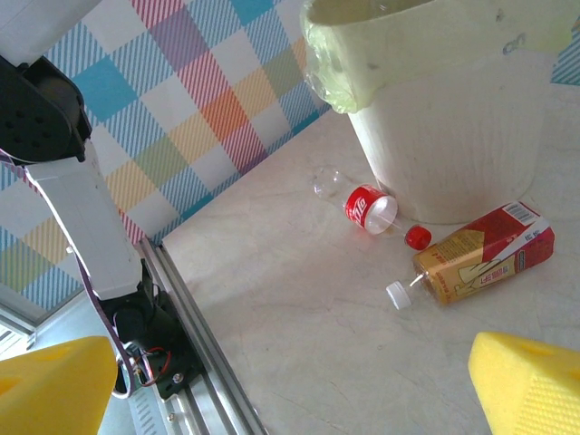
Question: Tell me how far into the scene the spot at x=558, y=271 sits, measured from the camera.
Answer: 15.5 inches

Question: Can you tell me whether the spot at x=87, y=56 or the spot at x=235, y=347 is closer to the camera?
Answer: the spot at x=235, y=347

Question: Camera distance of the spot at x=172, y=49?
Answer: 27.0 inches

